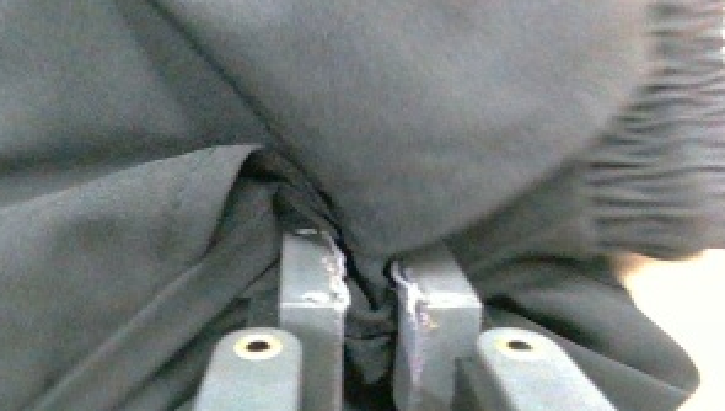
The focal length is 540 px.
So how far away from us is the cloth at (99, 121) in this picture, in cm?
approximately 10.5 centimeters
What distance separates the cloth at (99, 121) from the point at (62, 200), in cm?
approximately 2.0 centimeters
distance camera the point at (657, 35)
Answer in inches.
approximately 5.0 inches
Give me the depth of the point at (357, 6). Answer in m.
approximately 0.088 meters
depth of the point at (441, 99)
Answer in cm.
approximately 9.1 centimeters
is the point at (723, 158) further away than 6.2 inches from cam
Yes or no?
no
